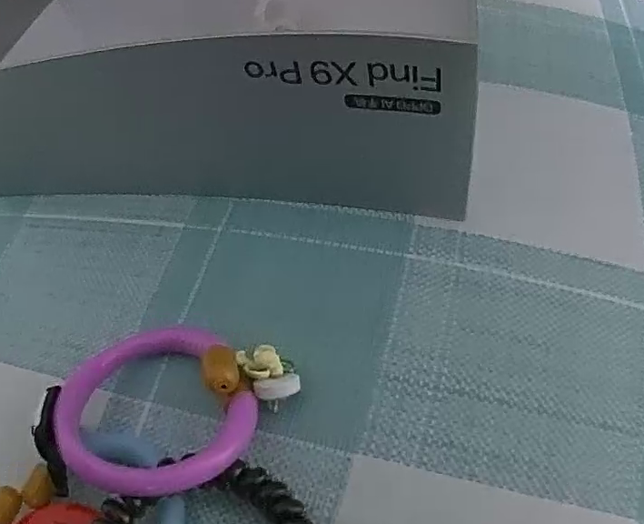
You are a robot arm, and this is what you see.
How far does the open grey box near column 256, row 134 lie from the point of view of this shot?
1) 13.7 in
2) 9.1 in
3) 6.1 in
3
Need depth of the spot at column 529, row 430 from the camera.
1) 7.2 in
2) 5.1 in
2
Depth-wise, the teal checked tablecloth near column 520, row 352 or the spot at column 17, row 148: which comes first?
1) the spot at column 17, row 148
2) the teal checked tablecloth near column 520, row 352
2
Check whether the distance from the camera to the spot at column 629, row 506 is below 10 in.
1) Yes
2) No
1
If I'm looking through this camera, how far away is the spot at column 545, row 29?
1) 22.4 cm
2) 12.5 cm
1
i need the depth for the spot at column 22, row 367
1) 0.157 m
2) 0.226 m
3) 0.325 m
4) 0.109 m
1
